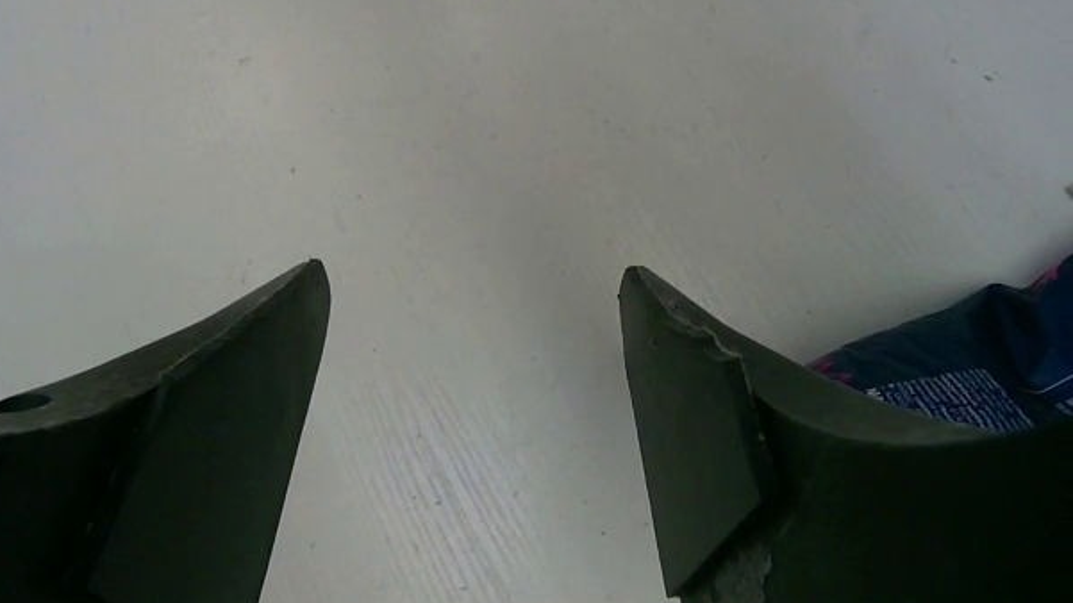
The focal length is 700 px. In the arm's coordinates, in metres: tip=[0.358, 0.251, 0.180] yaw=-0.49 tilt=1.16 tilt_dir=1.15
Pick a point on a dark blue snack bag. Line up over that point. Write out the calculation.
Dark blue snack bag: at (975, 364)
Where the gripper would land: (545, 339)
Error right in the image: about 0.144 m
Error up in the image: about -0.014 m
Image right, in the arm's axes = (cos(yaw), sin(yaw)) = (cos(-0.49), sin(-0.49)) = (0.882, -0.471)
Image up, in the arm's axes = (-sin(yaw), cos(yaw)) = (0.471, 0.882)
Move = error right * image right + error up * image up = 0.144 * (0.882, -0.471) + (-0.014) * (0.471, 0.882) = (0.120, -0.080) m
Goal = tip + move = (0.358, 0.251) + (0.120, -0.080) = (0.478, 0.171) m
Distance to move = sqrt(0.120^2 + (-0.080)^2) = 0.144 m
Lined up already (within 0.02 m)? 0.144 >= 0.02, so no
